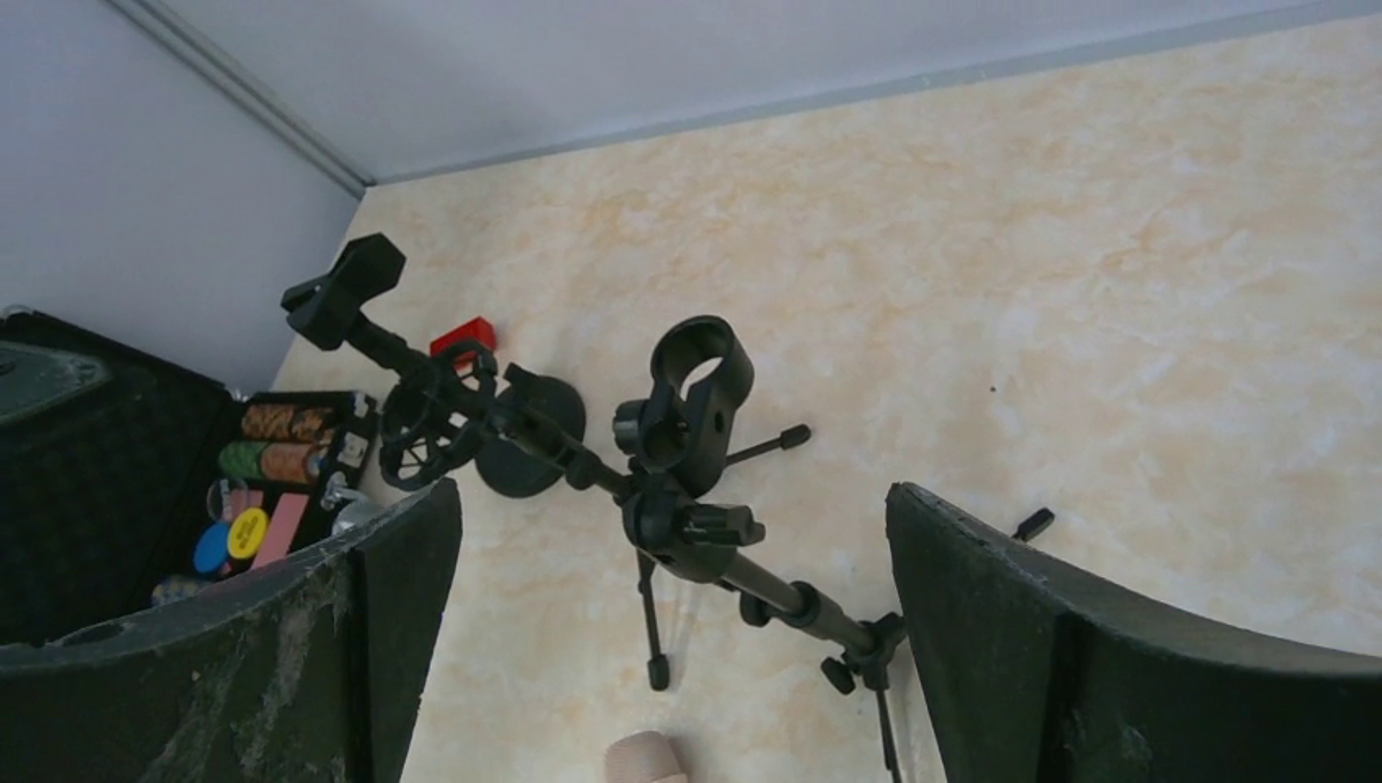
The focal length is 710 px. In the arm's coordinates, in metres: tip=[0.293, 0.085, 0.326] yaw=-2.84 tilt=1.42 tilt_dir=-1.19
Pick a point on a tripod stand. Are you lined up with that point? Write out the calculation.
Tripod stand: at (448, 415)
Where the gripper would land if lowered straight down: (926, 692)
Error right in the picture ≈ -0.207 m
Error up in the picture ≈ 0.132 m
Picture right, in the arm's axes = (cos(yaw), sin(yaw)) = (cos(-2.84), sin(-2.84)) = (-0.955, -0.297)
Picture up, in the arm's axes = (-sin(yaw), cos(yaw)) = (0.297, -0.955)
Move = error right * picture right + error up * picture up = -0.207 * (-0.955, -0.297) + 0.132 * (0.297, -0.955) = (0.237, -0.065) m
New position = tip + move = (0.293, 0.085) + (0.237, -0.065) = (0.530, 0.020) m
Distance to move = sqrt(0.237^2 + (-0.065)^2) = 0.246 m
Lined up (within 0.02 m)? 0.246 >= 0.02, so no
